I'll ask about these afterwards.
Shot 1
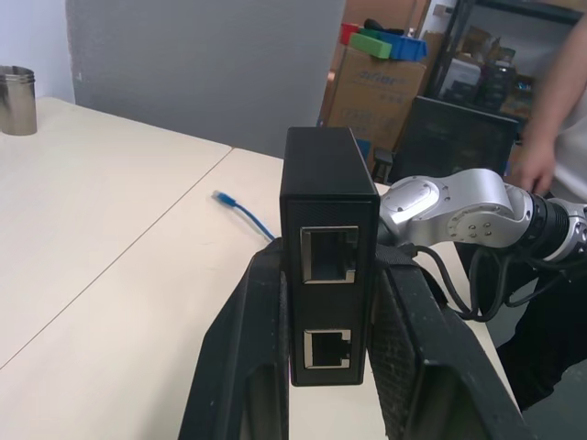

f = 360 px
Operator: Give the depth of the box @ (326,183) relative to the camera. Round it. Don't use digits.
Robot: Eight centimetres
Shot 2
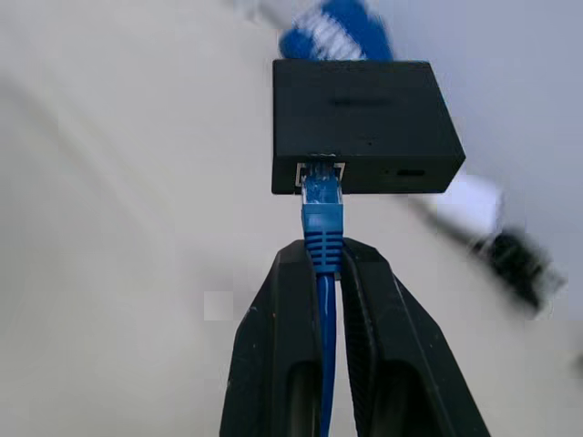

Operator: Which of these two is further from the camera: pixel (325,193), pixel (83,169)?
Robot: Pixel (83,169)
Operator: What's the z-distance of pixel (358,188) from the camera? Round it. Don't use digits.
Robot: Eleven centimetres
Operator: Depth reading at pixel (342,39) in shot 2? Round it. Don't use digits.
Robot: Forty-eight centimetres
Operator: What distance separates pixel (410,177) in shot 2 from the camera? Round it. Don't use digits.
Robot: Eleven centimetres
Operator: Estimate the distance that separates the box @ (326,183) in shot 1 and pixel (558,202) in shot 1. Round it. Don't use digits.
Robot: Thirty-six centimetres
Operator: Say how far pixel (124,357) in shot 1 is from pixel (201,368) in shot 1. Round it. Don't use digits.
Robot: Twenty-five centimetres
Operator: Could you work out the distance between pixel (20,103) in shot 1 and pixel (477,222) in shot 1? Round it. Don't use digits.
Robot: Sixty-three centimetres
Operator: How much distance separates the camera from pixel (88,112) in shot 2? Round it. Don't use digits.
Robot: Twenty-eight centimetres
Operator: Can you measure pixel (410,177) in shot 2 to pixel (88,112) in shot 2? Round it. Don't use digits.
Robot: Twenty-seven centimetres
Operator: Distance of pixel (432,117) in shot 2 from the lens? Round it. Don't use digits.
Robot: Eleven centimetres
